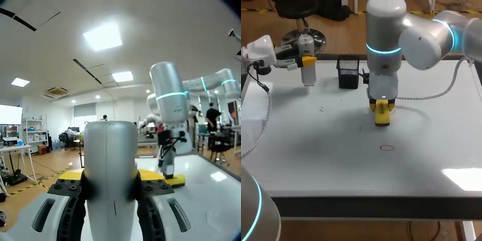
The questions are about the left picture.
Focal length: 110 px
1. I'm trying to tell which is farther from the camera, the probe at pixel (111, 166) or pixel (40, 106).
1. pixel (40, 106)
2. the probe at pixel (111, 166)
1. pixel (40, 106)
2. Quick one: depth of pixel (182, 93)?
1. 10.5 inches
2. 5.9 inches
1. 10.5 inches
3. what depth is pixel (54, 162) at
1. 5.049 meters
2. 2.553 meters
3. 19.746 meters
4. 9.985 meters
2. 2.553 meters
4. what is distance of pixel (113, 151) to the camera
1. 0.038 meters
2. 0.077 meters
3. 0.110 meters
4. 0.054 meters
2. 0.077 meters
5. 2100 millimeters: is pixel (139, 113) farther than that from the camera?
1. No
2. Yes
2. Yes
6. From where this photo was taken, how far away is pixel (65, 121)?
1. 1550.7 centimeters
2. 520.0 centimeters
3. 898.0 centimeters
2. 520.0 centimeters
